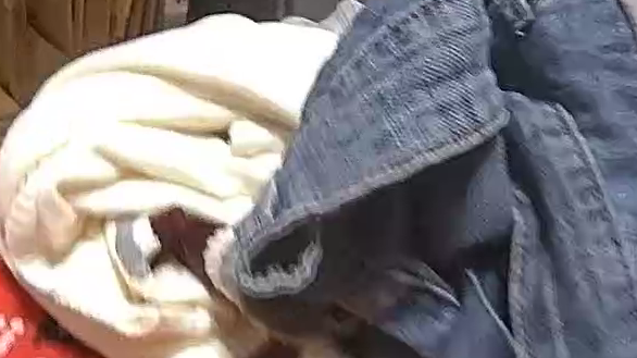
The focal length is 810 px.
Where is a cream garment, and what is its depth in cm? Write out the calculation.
Location: (183, 119)
Opposite edges: (104, 353), (182, 28)
Apparent size = √((182 − 104)² + (353 − 28)²) = 334 px
True size ≈ 11.8 cm
Depth = focal length × true size / apparent size = 810 × 11.8 / 334 = 28.6 cm
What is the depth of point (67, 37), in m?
1.33
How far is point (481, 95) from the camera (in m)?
0.23
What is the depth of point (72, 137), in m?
0.27
